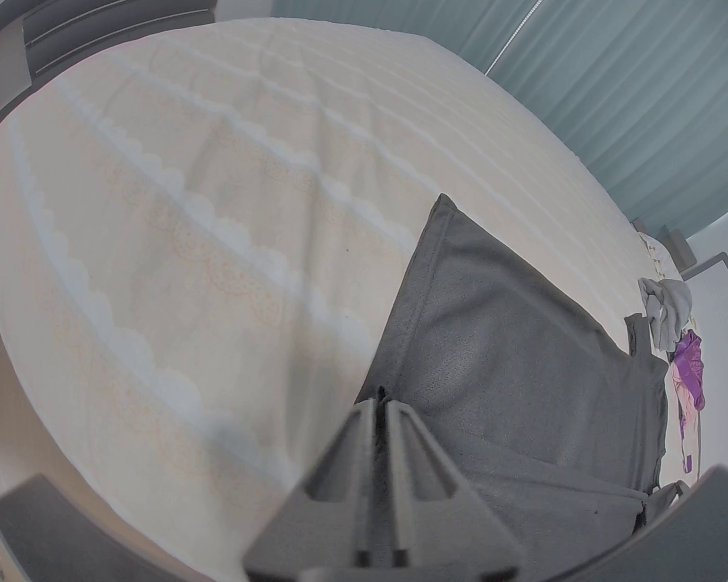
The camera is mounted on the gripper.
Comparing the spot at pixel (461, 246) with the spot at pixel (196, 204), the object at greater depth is the spot at pixel (461, 246).
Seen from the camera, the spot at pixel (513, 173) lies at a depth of 30 cm.
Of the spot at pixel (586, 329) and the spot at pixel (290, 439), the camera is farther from the spot at pixel (586, 329).
